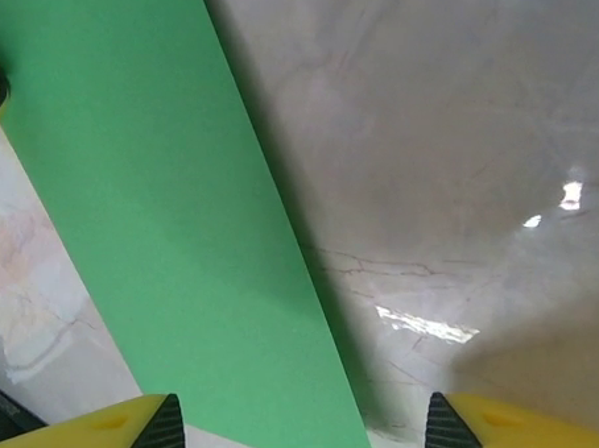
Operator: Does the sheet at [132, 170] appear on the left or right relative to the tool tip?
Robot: Easy: left.
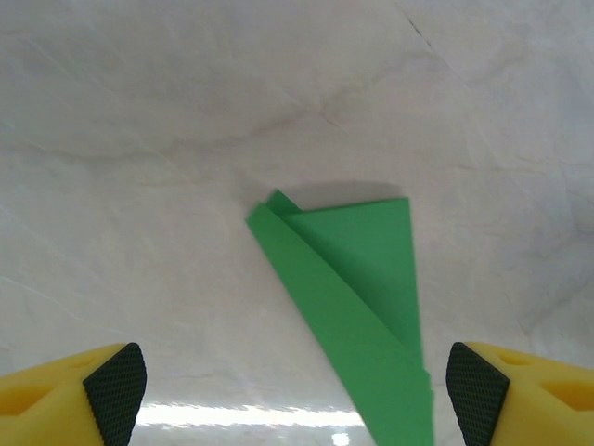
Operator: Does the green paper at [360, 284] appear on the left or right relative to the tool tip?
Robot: Easy: right.
